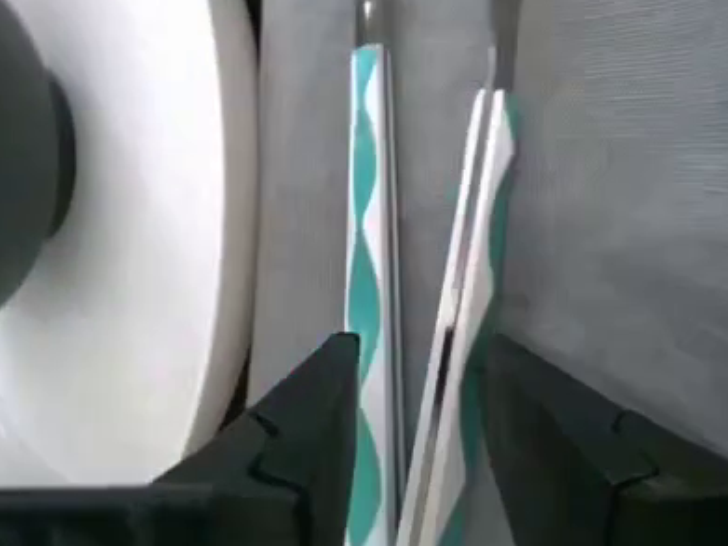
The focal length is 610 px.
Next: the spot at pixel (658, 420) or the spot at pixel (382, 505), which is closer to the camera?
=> the spot at pixel (658, 420)
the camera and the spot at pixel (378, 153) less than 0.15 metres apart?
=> yes
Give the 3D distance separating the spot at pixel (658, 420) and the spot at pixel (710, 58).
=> approximately 0.050 metres
